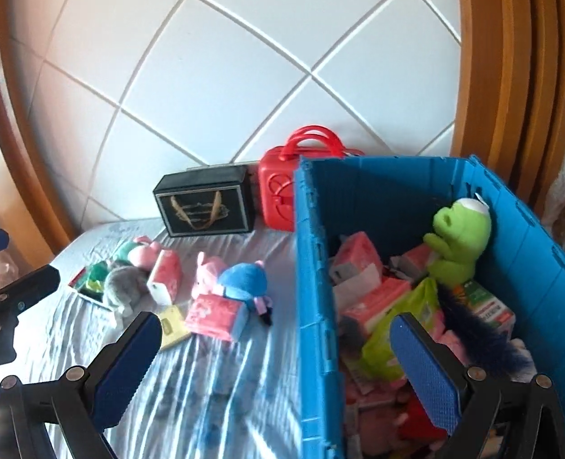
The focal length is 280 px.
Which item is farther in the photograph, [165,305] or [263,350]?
[165,305]

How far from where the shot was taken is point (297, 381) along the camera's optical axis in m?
0.481

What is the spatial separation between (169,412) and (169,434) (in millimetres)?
48

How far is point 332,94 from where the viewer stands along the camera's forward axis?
0.709 metres

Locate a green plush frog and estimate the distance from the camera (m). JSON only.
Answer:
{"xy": [459, 241], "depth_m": 0.425}

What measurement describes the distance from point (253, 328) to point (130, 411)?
340 millimetres

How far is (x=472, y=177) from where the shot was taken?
499 millimetres

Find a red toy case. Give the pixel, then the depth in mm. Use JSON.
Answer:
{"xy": [282, 191], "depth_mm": 733}

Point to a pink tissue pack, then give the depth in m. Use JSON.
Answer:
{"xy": [214, 317], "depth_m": 0.550}

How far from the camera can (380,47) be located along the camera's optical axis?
0.610 meters

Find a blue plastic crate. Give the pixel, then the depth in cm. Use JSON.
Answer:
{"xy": [318, 286], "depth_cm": 28.1}

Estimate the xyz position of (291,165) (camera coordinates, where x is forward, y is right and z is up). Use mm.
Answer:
(690, 23, 161)

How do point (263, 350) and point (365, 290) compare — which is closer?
point (365, 290)

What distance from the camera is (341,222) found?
2.016ft

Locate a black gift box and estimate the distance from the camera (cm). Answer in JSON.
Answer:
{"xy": [205, 207], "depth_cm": 79.2}

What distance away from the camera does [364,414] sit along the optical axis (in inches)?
13.74

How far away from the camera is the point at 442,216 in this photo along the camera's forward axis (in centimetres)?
43.9

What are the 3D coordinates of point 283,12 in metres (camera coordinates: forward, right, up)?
(0.568, 0.006, 0.570)

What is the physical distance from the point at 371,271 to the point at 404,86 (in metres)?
0.587

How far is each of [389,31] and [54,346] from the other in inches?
50.27

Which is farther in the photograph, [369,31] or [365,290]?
[369,31]

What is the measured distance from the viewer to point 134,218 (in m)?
0.992

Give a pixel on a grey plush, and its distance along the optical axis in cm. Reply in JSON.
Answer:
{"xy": [127, 286], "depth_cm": 62.4}
